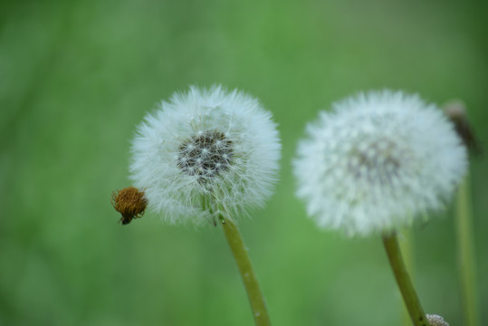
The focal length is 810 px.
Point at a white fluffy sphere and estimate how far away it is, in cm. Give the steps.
Location: (378, 163)
Edges: (299, 186), (460, 139)
Size in the image = √((460 - 299)² + (186 - 139)²) = 168 px
Real size ≈ 4.0 cm
Distance = focal length × real size / size in the image = 810 × 4.0 / 168 = 19.3 cm
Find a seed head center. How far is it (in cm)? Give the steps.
Location: (205, 154)
Edges: (177, 163), (231, 146)
Size in the image = √((231 - 177)² + (163 - 146)²) = 57 px
Real size ≈ 1.5 cm
Distance = focal length × real size / size in the image = 810 × 1.5 / 57 = 21.3 cm
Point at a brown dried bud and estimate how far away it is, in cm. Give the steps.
Location: (462, 124)
Edges: (450, 100), (477, 153)
Size in the image = √((477 - 450)² + (153 - 100)²) = 59 px
Real size ≈ 2.0 cm
Distance = focal length × real size / size in the image = 810 × 2.0 / 59 = 27.5 cm
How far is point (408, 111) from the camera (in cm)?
19.9
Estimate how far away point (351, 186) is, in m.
0.192
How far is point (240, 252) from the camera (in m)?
0.193
